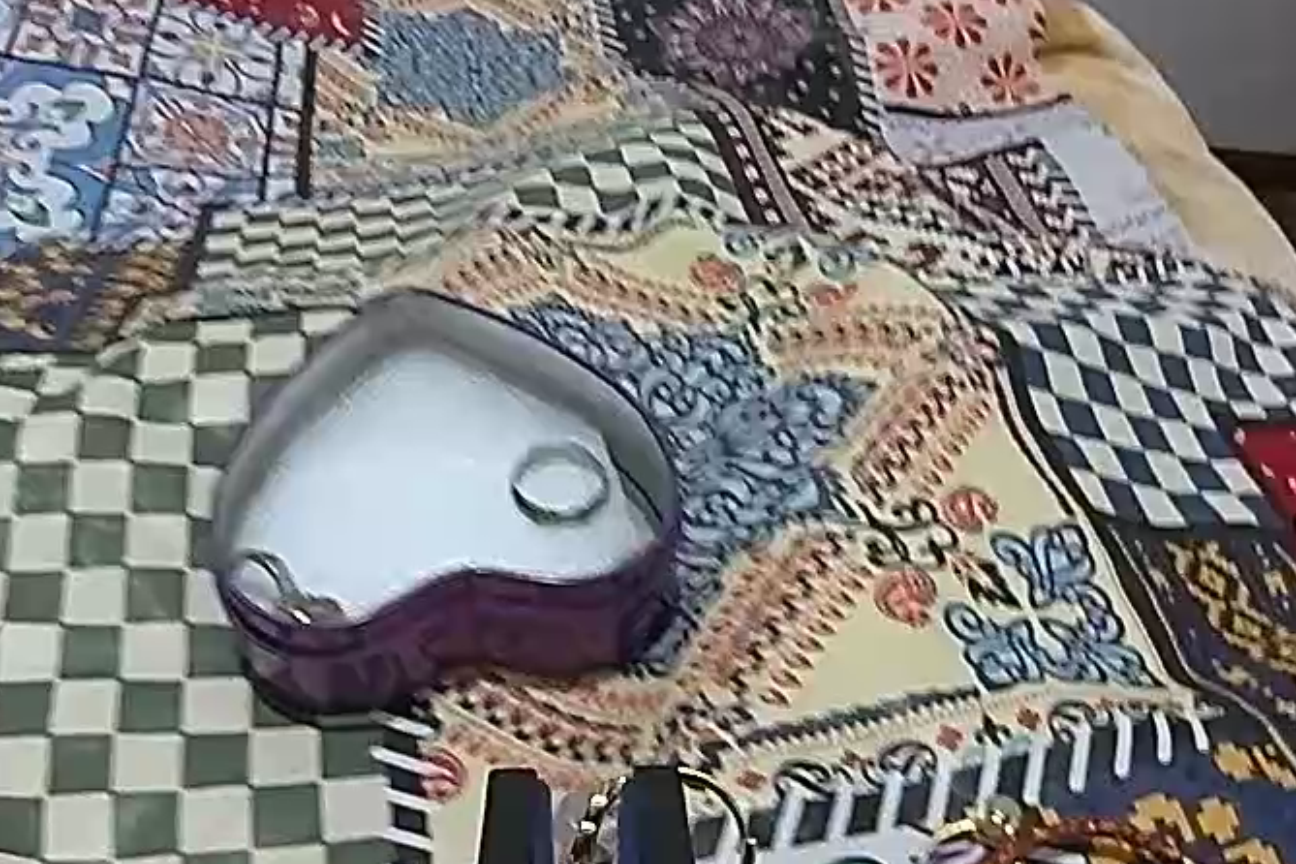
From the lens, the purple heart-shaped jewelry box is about 24.0 centimetres away.
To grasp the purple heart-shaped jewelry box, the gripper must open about 10.3 centimetres.
